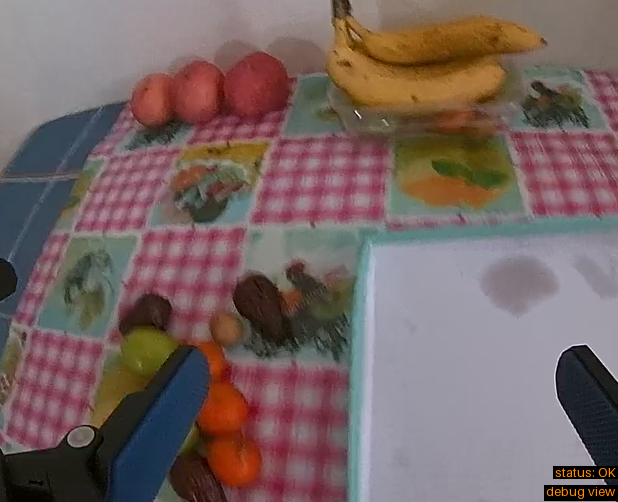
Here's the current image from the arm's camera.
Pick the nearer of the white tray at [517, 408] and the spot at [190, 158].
the white tray at [517, 408]
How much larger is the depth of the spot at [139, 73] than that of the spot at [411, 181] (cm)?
about 21.1 centimetres
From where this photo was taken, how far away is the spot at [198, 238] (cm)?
about 38.9 centimetres
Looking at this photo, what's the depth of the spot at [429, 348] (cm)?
about 27.3 centimetres
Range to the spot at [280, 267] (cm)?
about 34.8 centimetres
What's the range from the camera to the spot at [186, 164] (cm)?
about 45.5 centimetres
